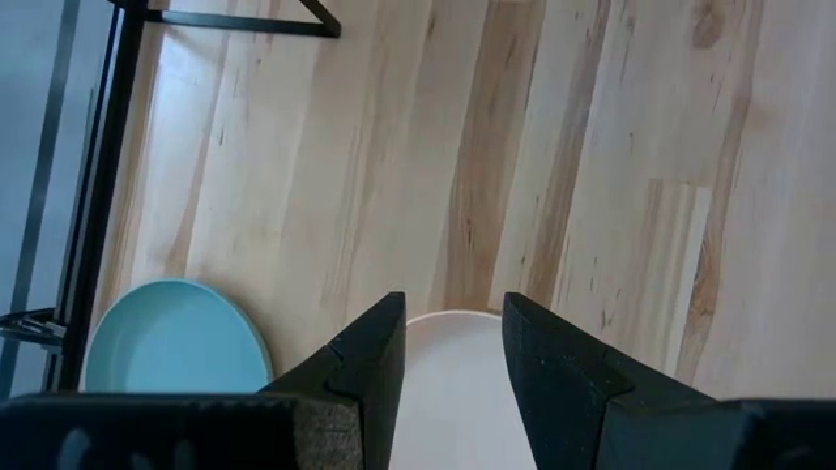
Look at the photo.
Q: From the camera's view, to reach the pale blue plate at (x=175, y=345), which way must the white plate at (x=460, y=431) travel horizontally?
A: Left
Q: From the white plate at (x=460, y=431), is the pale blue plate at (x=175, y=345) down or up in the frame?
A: Up
